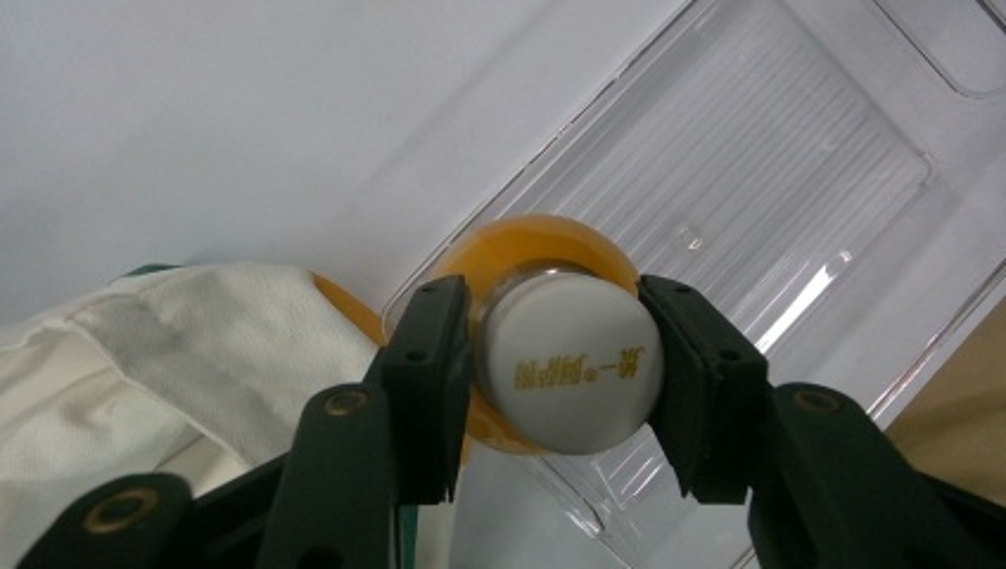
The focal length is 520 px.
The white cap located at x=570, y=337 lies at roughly 9cm from the camera.
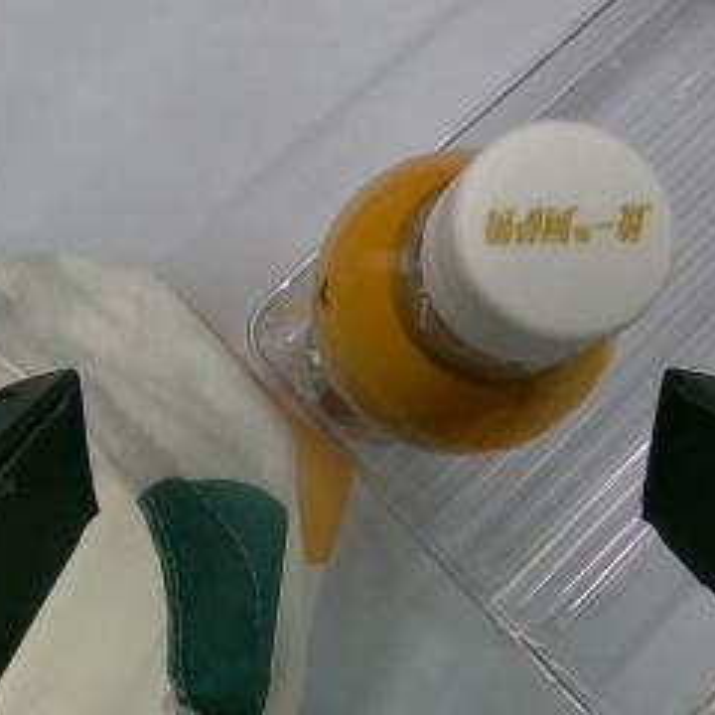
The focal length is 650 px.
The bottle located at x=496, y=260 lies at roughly 8cm from the camera.
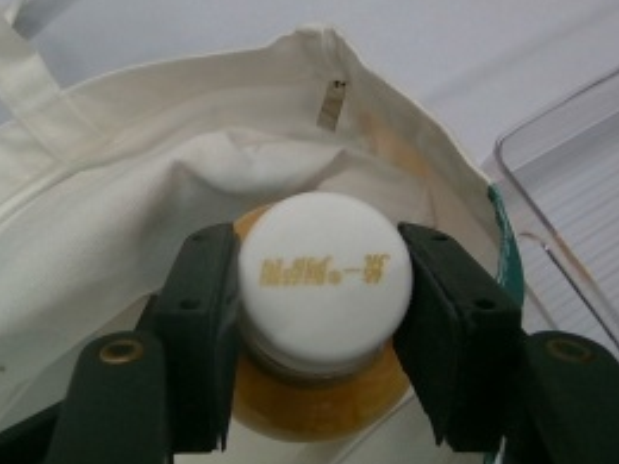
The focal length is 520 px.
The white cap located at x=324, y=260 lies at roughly 9cm from the camera.
